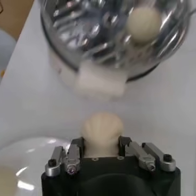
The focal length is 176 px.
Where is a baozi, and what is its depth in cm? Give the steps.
Pixel: (146, 21)
Opposite edges: (126, 25), (161, 25)
Size in pixels = 161 - 126 = 35 px
Actual size: about 7.3 cm
Distance from the camera = focal length * actual size / size in pixels = 176 * 7.3 / 35 = 36.7 cm
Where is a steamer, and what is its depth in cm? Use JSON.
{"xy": [101, 32], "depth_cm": 38.0}
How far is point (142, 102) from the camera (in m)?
0.536
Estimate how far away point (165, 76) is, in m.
0.573
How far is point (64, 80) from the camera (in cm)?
48.2
